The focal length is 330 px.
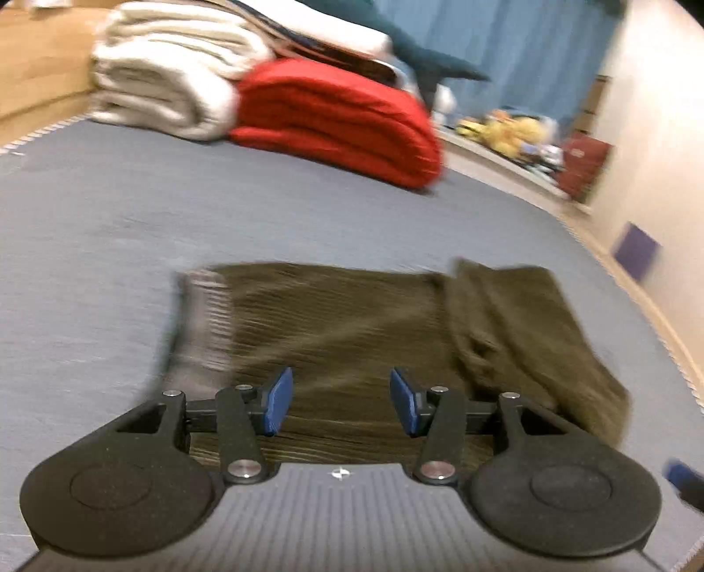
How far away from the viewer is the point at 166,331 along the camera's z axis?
0.941ft

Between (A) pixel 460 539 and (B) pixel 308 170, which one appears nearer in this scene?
(A) pixel 460 539

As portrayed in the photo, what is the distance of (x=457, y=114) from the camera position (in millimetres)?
1662

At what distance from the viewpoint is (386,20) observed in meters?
0.738

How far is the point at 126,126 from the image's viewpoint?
28.71 inches

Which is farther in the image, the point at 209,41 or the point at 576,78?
the point at 576,78

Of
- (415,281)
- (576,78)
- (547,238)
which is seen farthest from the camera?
(576,78)

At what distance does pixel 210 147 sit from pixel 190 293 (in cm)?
59.3

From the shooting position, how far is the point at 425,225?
2.272ft

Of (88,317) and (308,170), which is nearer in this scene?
(88,317)

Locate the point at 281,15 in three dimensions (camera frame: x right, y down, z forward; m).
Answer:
(-0.171, -0.776, 0.651)

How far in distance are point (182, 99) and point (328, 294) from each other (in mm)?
742

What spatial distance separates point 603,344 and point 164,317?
78.3cm

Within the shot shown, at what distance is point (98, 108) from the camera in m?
0.690

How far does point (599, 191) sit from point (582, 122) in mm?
732

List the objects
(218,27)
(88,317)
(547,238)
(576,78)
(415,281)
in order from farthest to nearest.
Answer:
(576,78)
(547,238)
(218,27)
(415,281)
(88,317)

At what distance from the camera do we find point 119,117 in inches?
28.13

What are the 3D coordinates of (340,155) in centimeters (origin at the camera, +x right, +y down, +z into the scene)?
(-0.7, -36.5, 80.9)

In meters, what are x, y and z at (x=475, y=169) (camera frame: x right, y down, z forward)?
(0.593, -0.556, 1.302)

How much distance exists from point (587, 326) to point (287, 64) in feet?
3.178

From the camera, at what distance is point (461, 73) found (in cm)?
75.5

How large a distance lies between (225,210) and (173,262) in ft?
0.545

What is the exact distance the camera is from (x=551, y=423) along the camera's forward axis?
0.073 metres
